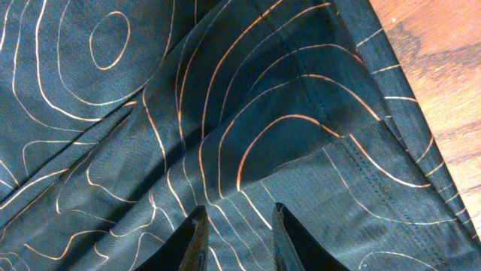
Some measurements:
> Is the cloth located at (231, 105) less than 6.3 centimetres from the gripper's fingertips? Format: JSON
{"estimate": true}
